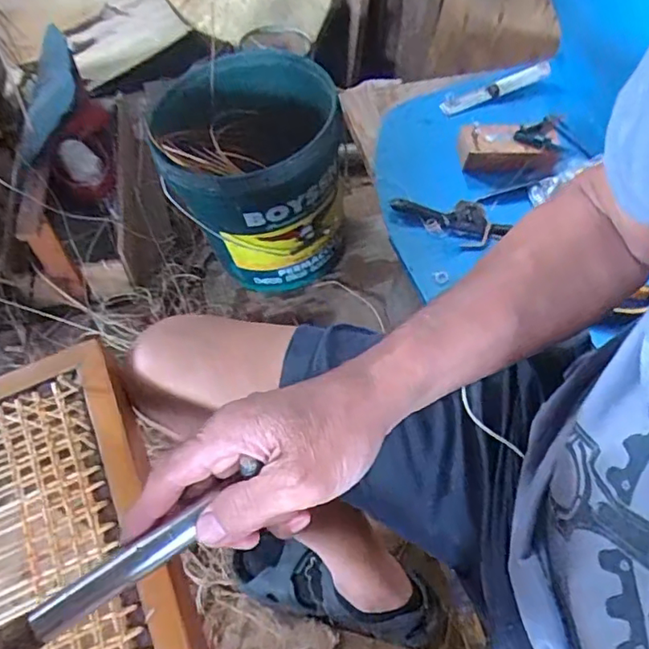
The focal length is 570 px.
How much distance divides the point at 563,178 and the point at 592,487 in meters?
0.565

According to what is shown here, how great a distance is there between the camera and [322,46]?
4.402ft

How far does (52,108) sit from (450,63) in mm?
748

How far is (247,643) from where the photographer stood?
2.532 feet

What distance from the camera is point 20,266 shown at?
1047 millimetres

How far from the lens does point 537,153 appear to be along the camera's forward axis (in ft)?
2.503

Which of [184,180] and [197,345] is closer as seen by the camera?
[197,345]

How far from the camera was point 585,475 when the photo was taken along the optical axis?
302 millimetres

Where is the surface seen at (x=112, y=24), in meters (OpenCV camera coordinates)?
(-0.760, -1.078, 2.040)

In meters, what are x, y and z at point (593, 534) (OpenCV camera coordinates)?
(0.140, 0.109, 0.296)

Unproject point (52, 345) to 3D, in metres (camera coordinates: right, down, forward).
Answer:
(-0.517, 0.040, 1.080)

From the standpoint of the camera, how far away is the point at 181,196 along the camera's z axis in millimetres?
883

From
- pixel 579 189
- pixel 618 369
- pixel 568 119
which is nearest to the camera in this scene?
pixel 618 369

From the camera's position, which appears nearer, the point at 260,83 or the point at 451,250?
the point at 451,250

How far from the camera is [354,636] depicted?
773 millimetres

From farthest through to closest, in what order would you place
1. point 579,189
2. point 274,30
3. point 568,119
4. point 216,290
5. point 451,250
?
point 274,30, point 216,290, point 568,119, point 451,250, point 579,189

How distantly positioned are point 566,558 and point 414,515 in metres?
0.159

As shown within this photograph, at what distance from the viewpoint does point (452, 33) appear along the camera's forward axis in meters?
1.098

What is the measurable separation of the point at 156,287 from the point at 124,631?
32.72 inches

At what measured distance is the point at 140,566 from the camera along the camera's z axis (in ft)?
0.980

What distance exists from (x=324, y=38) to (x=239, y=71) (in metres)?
0.469

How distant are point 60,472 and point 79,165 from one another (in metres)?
0.990

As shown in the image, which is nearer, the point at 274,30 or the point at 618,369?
the point at 618,369
